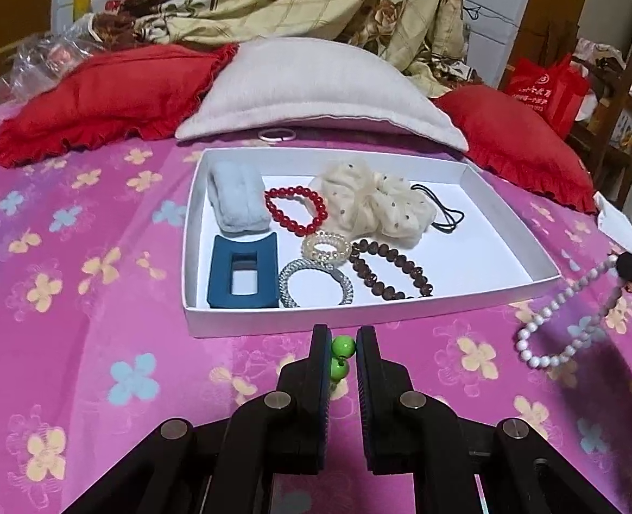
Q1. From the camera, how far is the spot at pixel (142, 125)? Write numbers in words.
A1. Four hundred millimetres

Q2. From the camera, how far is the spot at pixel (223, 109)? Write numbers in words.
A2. Three hundred ninety-four millimetres

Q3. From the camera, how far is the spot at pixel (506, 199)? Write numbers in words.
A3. Four hundred twenty-seven millimetres

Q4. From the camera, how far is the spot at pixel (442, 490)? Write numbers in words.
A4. Forty-nine millimetres

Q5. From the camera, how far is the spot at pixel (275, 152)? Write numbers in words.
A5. Three hundred fifty millimetres

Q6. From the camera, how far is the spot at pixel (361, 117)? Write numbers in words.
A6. Four hundred twenty-one millimetres

